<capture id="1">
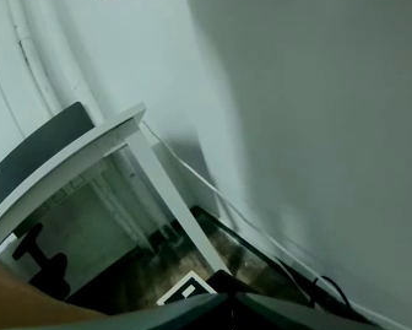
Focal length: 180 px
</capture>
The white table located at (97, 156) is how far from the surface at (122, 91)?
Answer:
82.1 centimetres
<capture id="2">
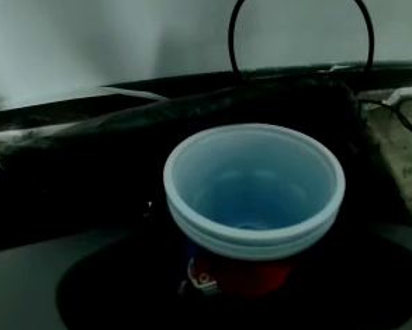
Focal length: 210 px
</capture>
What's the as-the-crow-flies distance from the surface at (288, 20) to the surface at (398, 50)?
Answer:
25.5 centimetres
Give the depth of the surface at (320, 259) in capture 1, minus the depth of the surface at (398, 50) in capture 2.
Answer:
11.7 centimetres
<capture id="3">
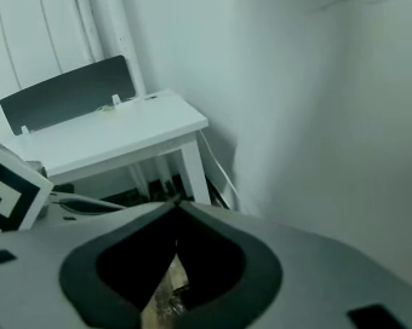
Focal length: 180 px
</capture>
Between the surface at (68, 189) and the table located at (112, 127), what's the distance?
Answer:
60.7 centimetres
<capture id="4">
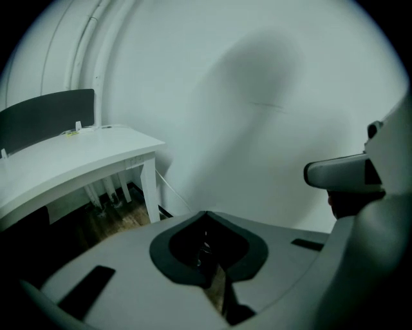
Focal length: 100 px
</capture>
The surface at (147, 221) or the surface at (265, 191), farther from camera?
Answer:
the surface at (147, 221)
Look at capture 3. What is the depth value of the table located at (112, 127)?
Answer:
59.9 centimetres
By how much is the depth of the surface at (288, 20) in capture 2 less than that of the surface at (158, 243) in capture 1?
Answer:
101.2 centimetres
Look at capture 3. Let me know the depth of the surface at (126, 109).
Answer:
77.4 centimetres
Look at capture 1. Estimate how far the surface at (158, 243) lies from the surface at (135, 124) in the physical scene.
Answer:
99.6 centimetres
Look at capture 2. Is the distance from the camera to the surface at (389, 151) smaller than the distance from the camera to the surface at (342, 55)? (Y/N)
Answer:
N
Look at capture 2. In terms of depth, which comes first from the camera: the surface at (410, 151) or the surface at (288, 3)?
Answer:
the surface at (288, 3)
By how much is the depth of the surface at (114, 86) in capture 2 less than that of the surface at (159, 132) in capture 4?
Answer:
16.0 centimetres
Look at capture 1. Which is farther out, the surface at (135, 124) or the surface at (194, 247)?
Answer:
the surface at (194, 247)
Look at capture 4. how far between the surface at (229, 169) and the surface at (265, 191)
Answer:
18.1 centimetres
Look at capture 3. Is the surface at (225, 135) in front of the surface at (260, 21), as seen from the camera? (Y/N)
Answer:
N
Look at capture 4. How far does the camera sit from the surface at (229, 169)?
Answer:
41.1 centimetres
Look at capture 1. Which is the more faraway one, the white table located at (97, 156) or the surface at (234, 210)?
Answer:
the surface at (234, 210)
